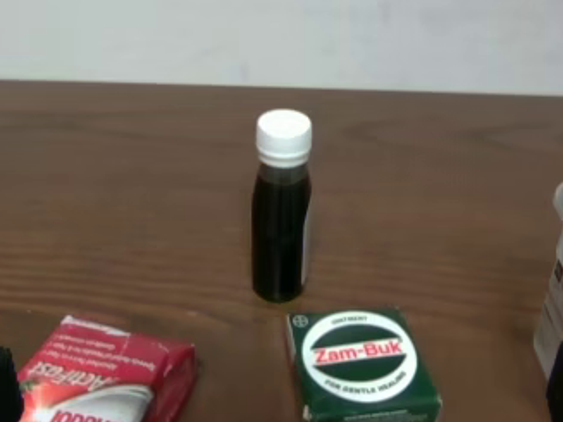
The estimated width of the white cap at 284,128 is 2.8 cm.
